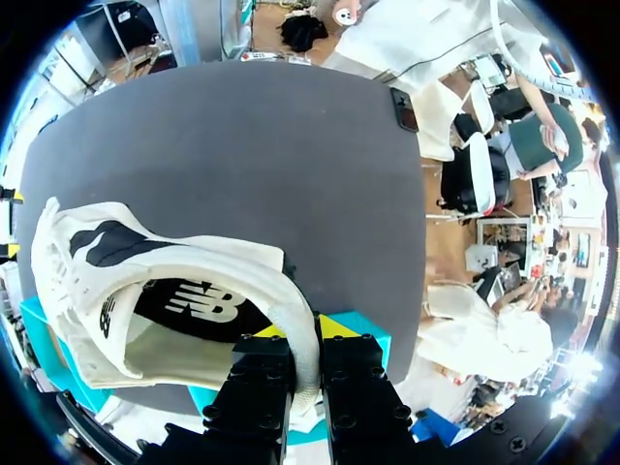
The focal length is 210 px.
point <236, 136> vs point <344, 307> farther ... Point <344, 307>
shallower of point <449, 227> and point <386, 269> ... Point <386, 269>
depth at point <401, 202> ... 48.7 cm
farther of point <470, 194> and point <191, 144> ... Point <470, 194>
